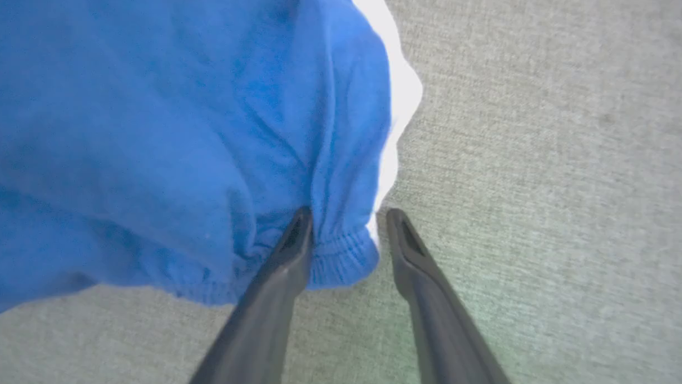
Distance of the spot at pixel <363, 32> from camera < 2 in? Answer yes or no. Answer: no
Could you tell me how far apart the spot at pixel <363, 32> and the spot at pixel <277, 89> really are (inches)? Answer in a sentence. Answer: That's roughly 1.6 in.
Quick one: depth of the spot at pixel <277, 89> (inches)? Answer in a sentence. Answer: Its depth is about 4.5 in.
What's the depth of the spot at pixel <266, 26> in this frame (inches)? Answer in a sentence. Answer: It's roughly 4.5 in from the lens.
